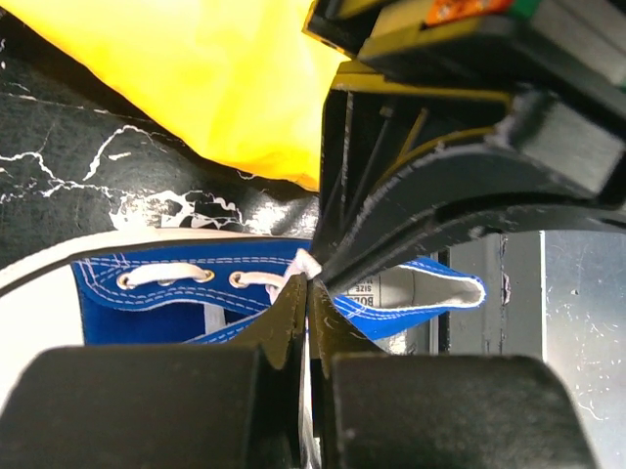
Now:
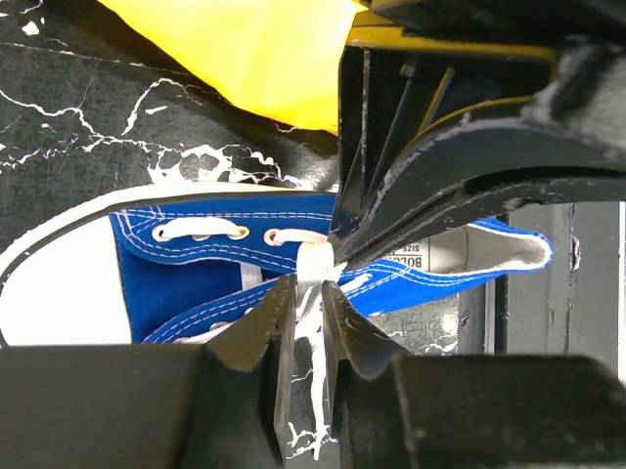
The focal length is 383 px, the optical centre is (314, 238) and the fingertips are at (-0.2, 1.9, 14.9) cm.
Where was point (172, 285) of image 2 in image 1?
[136, 334]
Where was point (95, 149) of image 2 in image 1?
[54, 194]
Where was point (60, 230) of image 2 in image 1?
[17, 280]
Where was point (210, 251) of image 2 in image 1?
[177, 294]
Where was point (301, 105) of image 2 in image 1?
[265, 154]
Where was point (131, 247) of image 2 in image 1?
[95, 296]
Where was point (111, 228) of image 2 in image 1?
[74, 277]
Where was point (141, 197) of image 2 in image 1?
[105, 245]
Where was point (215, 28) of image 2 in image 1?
[183, 84]
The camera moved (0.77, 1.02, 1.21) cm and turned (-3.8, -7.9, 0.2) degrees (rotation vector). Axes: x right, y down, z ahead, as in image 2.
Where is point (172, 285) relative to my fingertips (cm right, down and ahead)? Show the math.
Match in image 1: (136, 334)
Lens distortion: small
Without the rotation = (136, 334) rotated by (3.8, 7.9, -0.2) degrees = (199, 304)
Parallax in x = 199 - 172 = 27 px
Pixels from centre = 199 - 314 = -115 px
Depth = (focal length * move right - pixels from centre * move ahead) / parallax = (383 * 0.77 - (-115) * 1.21) / 27 = (294.91 - (-139.15)) / 27 = 434.06 / 27 = 16.1 cm
Right of the camera = (x - centre x) * depth / focal length = (172 - 314) * 16.1 / 383 = -6.0 cm
Down from the camera = (y - centre y) * depth / focal length = (285 - 238) * 16.1 / 383 = 2.0 cm
From the fingertips = (right, down, depth) - fingertips = (-6.0, 2.0, 16.1) - (-0.2, 1.9, 14.9) = (-5.8, 0.1, 1.2) cm
Would the fingertips close on that exact spot? no
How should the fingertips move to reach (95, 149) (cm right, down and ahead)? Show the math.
Match in image 1: (54, 194)
Lens distortion: small
Without the rotation = (54, 194) rotated by (3.8, 7.9, -0.2) degrees = (123, 173)
Parallax in x = 123 - 95 = 28 px
Pixels from centre = 123 - 314 = -191 px
Depth = (focal length * move right - pixels from centre * move ahead) / parallax = (383 * 0.77 - (-191) * 1.21) / 28 = (294.91 - (-231.11)) / 28 = 526.02 / 28 = 18.8 cm
Right of the camera: about -10.9 cm
Down from the camera: about -4.4 cm
From the fingertips = (right, down, depth) - fingertips = (-10.9, -4.4, 18.8) - (-0.2, 1.9, 14.9) = (-10.7, -6.3, 3.9) cm
Would the fingertips close on that exact spot? no
